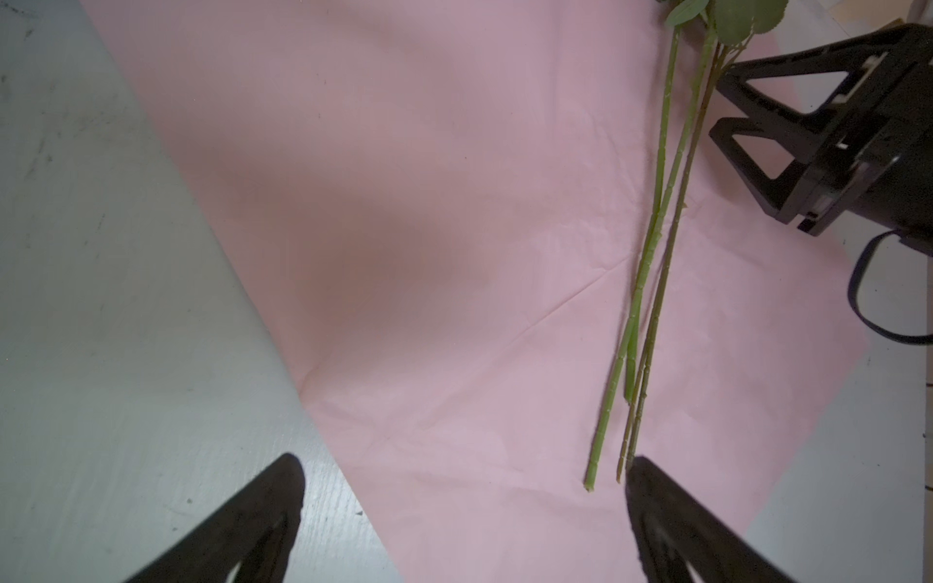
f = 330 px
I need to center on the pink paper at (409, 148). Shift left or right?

left

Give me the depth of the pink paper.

roughly 19.7 cm

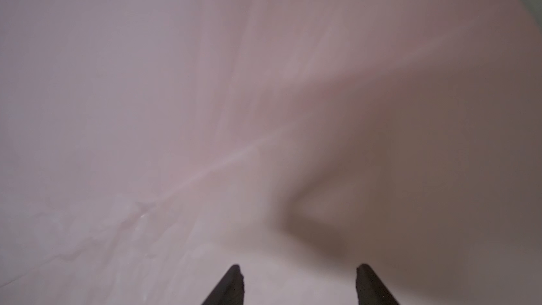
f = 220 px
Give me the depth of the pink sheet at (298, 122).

roughly 11.3 cm

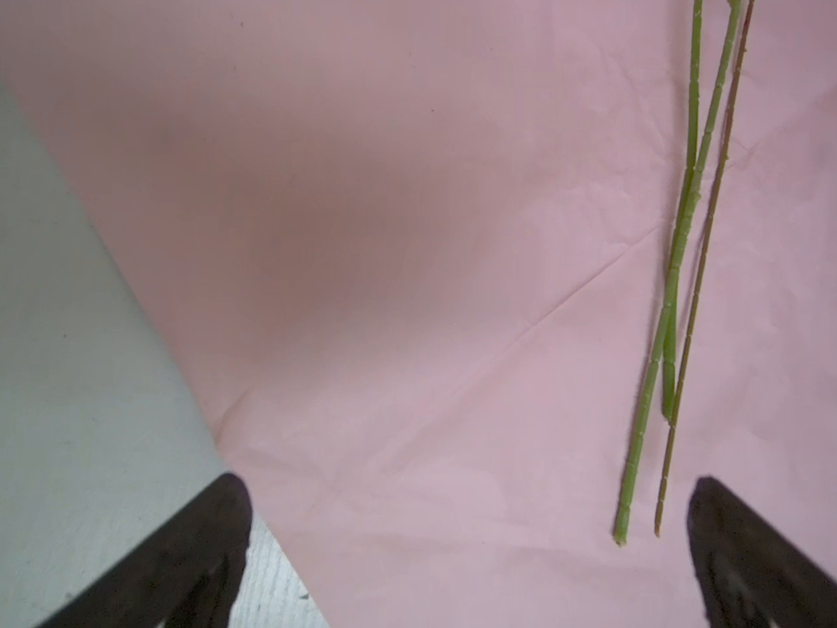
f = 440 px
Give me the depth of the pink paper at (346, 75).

roughly 20.3 cm

